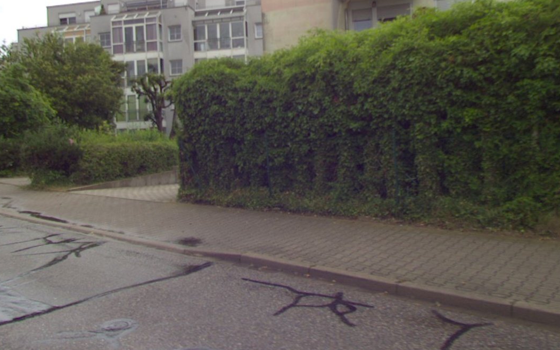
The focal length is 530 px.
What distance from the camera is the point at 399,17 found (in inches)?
345

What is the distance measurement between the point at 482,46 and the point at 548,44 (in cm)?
80

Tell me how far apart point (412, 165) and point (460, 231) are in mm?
1558

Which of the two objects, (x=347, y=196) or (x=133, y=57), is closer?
(x=347, y=196)

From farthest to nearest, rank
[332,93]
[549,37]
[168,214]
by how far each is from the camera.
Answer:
[168,214] → [332,93] → [549,37]

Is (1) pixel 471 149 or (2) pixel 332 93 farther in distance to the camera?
(2) pixel 332 93

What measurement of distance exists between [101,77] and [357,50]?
2477cm

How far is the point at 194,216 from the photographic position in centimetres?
939

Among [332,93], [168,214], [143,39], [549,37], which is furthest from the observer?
[143,39]

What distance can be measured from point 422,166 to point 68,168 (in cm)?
1113

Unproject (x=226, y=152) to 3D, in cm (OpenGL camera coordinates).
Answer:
(-107, 43, -1036)

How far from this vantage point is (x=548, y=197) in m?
7.51

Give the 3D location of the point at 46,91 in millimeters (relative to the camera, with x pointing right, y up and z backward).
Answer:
(-12734, 4404, -27545)

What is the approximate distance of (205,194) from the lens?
1044cm

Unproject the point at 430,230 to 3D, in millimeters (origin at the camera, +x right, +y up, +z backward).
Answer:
(2037, -730, -7588)

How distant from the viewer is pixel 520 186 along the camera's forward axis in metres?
7.63

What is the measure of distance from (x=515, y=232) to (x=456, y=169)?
1.27 meters

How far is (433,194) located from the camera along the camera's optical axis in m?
8.18

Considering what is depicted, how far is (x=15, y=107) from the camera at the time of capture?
20.2 meters

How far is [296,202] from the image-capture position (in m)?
9.22

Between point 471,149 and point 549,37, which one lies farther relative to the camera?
point 471,149

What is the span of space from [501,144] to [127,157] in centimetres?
1181

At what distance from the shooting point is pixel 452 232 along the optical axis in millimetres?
7388
